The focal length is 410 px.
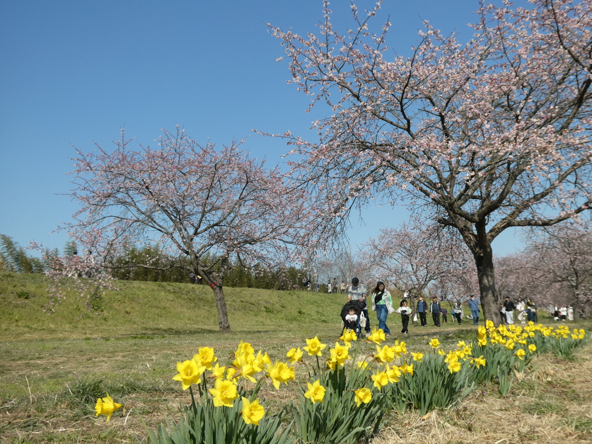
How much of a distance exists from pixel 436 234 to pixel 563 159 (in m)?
5.18

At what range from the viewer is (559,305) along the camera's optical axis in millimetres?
38688

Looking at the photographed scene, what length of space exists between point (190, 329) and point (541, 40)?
56.1ft

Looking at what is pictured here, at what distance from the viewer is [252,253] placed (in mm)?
15375

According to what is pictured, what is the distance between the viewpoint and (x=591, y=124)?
31.4ft

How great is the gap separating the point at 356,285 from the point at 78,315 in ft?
45.7

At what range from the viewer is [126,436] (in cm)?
277

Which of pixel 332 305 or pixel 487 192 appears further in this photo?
pixel 332 305

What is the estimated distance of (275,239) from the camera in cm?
1544

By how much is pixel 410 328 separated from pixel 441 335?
1030cm

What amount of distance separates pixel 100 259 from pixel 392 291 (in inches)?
1403

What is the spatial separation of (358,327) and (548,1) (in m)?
9.26

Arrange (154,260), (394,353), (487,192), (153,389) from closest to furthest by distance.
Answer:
(394,353) → (153,389) → (487,192) → (154,260)

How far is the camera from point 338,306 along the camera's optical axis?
31.5m

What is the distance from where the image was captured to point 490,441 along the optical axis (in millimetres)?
2920

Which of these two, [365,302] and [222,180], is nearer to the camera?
[365,302]

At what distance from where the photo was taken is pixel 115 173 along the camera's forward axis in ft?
48.4

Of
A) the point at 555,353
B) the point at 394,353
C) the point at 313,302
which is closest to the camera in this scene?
the point at 394,353

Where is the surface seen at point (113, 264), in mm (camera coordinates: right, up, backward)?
(-7220, -1677, -16188)

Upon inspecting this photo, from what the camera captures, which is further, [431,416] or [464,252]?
[464,252]

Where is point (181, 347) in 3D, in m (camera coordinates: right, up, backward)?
(-2.54, -2.80, -9.14)

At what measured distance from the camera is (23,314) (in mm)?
16734

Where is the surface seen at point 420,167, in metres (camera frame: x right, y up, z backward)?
(2.77, 1.22, -9.13)
